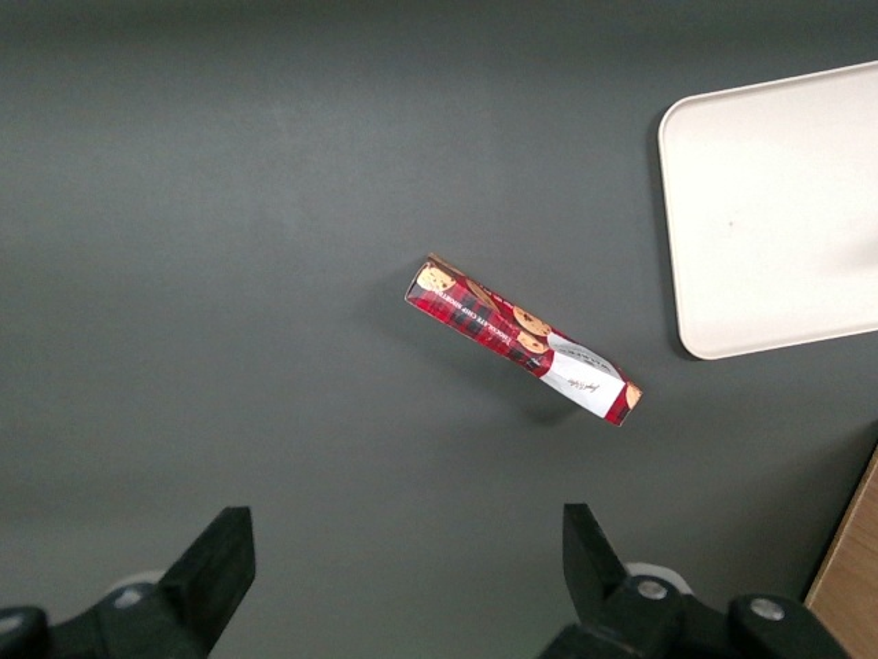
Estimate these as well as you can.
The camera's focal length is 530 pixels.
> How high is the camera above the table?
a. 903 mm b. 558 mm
b
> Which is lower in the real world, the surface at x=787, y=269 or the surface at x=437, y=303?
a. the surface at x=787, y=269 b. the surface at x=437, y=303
a
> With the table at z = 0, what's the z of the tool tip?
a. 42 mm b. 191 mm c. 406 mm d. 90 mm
c
